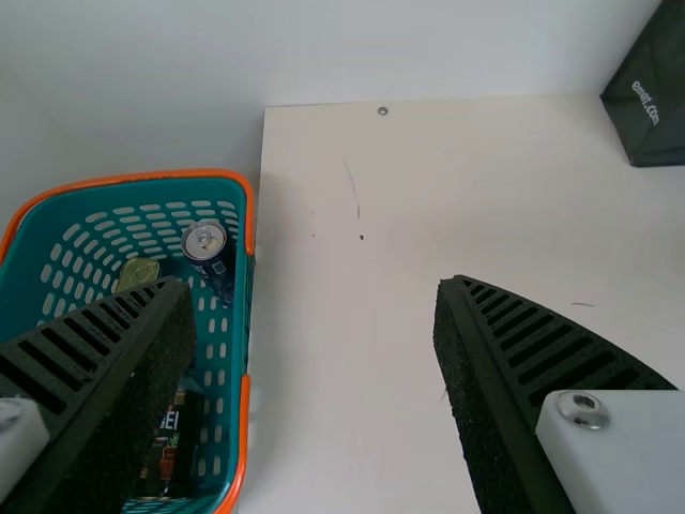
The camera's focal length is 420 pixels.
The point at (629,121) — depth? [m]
Roughly 0.535 m.
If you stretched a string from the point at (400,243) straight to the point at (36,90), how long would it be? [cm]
Roughly 52.8 cm.
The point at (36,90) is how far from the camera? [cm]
Roughly 55.8 cm.
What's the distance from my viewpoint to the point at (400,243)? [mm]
Roughly 498 mm.
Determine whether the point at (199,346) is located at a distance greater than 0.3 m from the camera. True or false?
True.
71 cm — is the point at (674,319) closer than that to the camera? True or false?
True.
